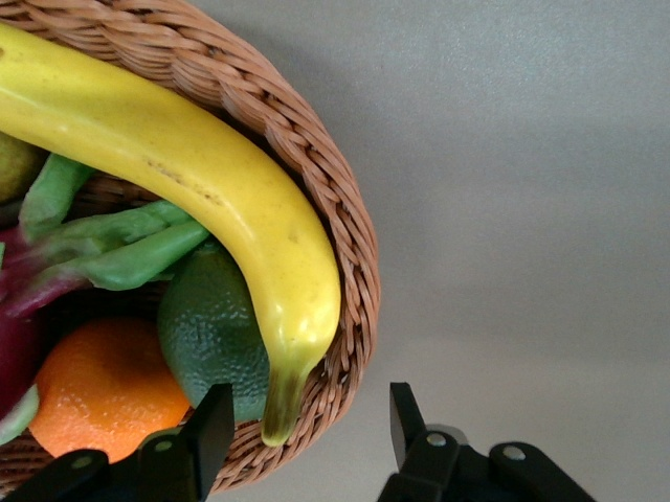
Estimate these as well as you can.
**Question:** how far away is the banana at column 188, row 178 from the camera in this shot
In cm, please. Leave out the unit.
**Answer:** 15.1

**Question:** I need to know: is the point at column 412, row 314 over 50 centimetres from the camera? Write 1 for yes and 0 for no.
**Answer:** 0

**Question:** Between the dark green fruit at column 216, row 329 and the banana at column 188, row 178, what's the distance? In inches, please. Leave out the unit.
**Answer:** 2.5

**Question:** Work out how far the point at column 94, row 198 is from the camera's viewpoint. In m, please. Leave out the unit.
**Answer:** 0.207

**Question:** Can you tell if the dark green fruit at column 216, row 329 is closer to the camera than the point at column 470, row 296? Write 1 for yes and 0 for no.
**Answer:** 1

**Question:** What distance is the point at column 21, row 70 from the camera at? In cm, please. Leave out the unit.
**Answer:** 13.8

